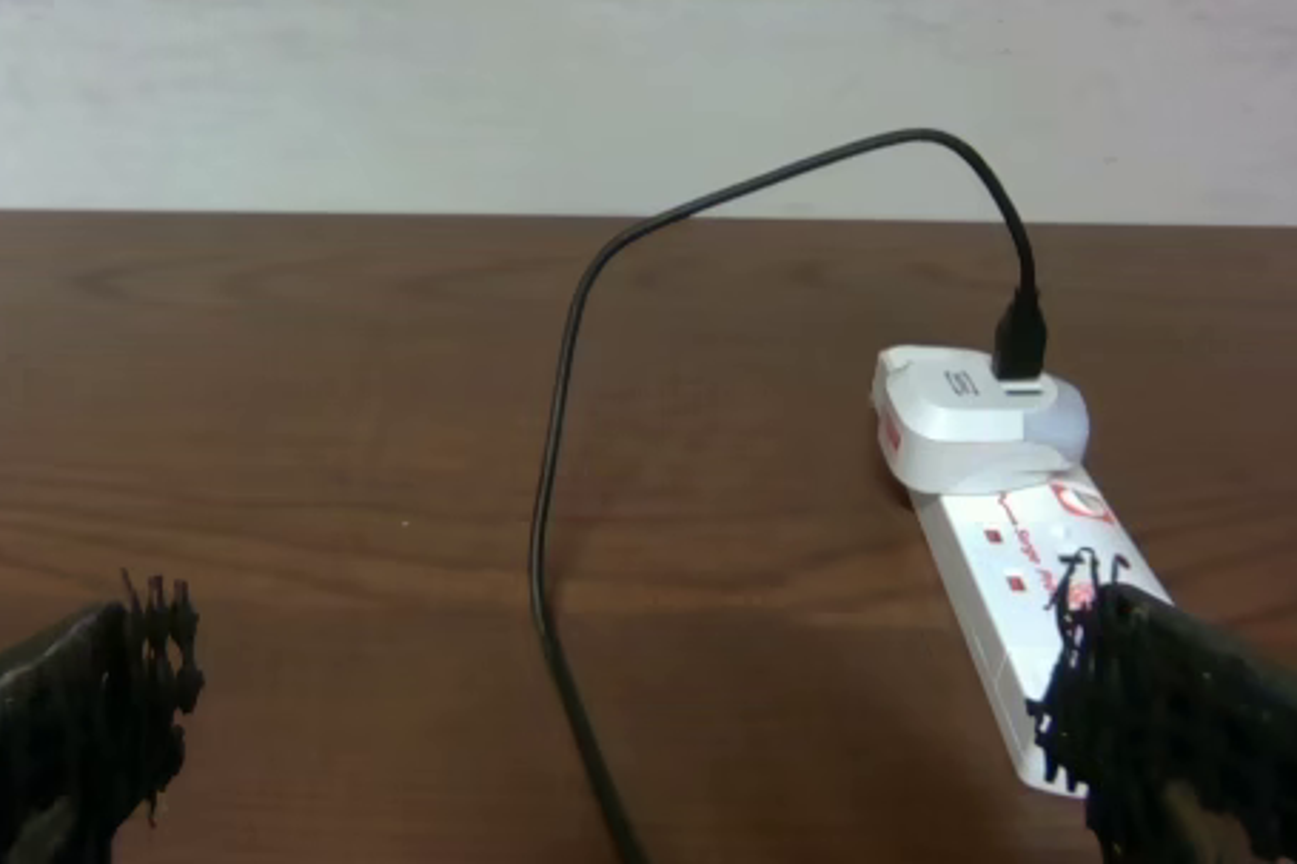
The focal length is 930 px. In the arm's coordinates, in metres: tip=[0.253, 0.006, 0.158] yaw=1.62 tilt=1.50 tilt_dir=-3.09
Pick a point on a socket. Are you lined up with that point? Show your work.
Socket: at (1030, 608)
Spot straight below the gripper: below the picture
Offset right in the picture ~ 0.131 m
Offset up in the picture ~ 0.149 m
Picture right, in the arm's axes = (cos(yaw), sin(yaw)) = (cos(1.62), sin(1.62)) = (-0.049, 0.999)
Picture up, in the arm's axes = (-sin(yaw), cos(yaw)) = (-0.999, -0.049)
Move = offset right * picture right + offset up * picture up = 0.131 * (-0.049, 0.999) + 0.149 * (-0.999, -0.049) = (-0.155, 0.124) m
Target = tip + move = (0.253, 0.006) + (-0.155, 0.124) = (0.098, 0.130) m
Distance to move = sqrt((-0.155)**2 + 0.124**2) = 0.198 m
Lined up (within 0.02 m)? 0.198 >= 0.02, so no
